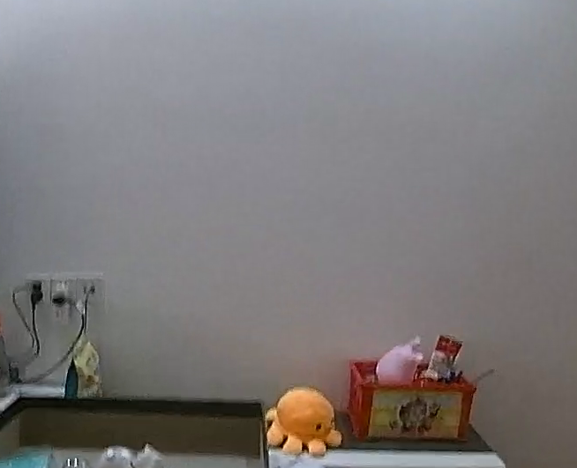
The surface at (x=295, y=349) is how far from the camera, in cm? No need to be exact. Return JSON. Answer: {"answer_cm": 155}
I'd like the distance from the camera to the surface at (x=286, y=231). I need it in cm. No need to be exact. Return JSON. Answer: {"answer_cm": 154}
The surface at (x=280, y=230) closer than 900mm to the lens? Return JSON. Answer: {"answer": false}
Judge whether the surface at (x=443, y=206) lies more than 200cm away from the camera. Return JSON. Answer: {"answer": false}
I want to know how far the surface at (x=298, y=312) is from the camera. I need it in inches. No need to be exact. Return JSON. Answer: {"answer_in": 61}
